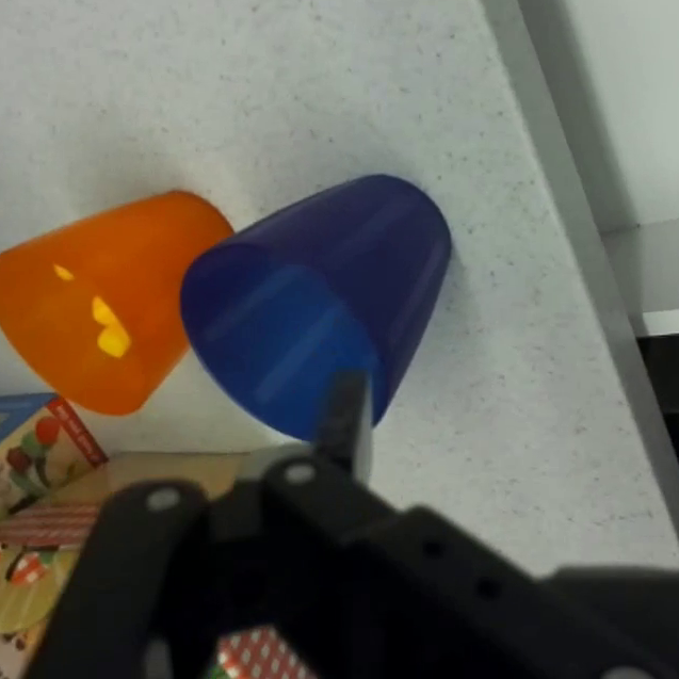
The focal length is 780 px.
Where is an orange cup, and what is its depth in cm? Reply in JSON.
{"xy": [92, 346], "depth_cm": 33.0}
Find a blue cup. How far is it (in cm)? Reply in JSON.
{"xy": [328, 264], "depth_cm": 22.0}
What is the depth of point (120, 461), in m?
0.474
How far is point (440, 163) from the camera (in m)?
0.275
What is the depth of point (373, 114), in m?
0.275
